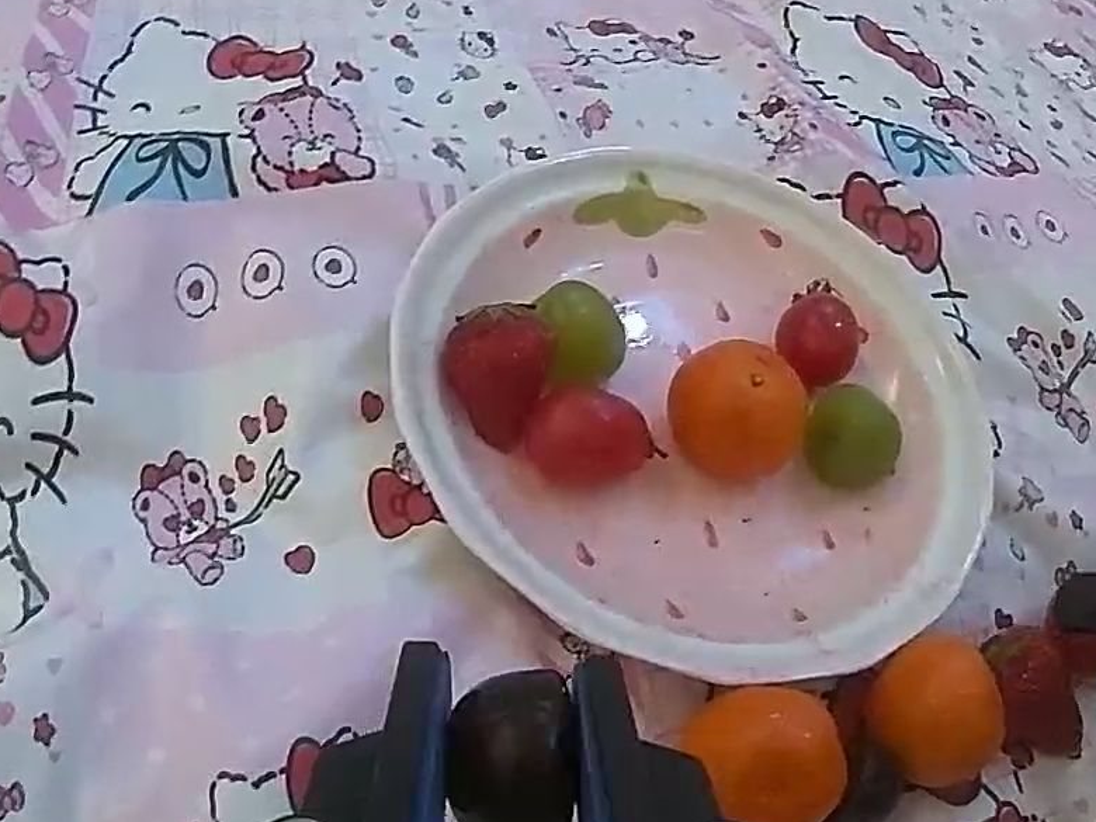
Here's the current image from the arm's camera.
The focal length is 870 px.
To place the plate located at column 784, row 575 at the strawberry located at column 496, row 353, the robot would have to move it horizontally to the left in the image.
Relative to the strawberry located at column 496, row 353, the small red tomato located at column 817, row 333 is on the right in the image.
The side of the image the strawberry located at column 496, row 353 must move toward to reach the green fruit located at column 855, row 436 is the right.
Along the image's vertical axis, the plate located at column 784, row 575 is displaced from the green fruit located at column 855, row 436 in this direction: down.
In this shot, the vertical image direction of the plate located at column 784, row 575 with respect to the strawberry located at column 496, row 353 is down.
